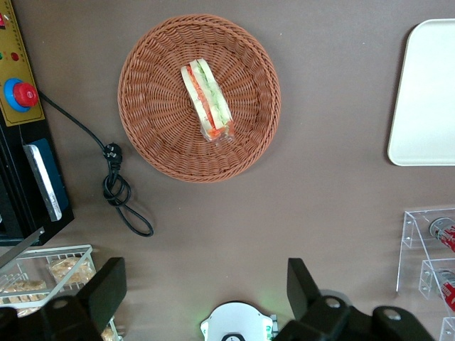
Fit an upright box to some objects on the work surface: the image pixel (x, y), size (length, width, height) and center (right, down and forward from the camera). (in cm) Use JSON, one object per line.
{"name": "coiled black cable", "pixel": [116, 190], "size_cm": [36.1, 9.2, 3.2], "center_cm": [-25.7, -1.7, 58.1]}

